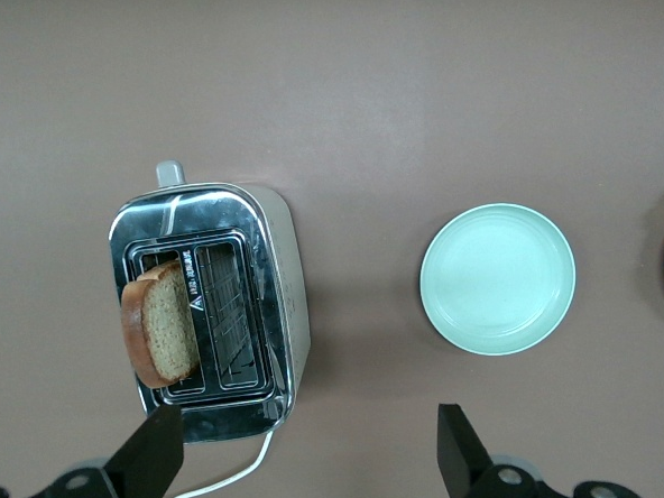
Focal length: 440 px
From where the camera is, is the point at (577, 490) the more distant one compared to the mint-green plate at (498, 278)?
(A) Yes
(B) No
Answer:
B
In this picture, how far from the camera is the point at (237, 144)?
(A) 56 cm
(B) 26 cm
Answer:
A
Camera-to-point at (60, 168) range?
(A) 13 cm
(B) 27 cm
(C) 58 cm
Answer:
C
